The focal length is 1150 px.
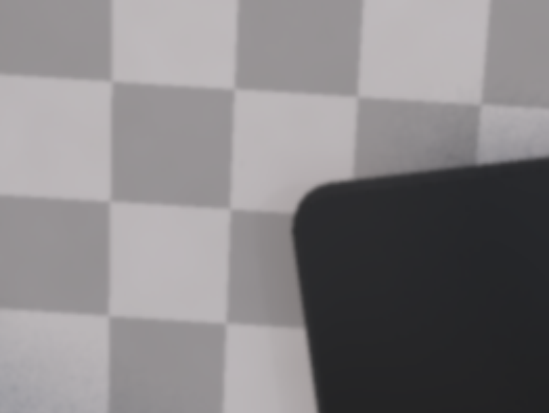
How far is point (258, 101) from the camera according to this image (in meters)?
0.278

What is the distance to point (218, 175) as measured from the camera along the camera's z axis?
28.3 centimetres

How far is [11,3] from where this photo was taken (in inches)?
10.96

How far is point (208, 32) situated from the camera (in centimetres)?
27.5

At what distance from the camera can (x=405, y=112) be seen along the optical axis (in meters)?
0.275
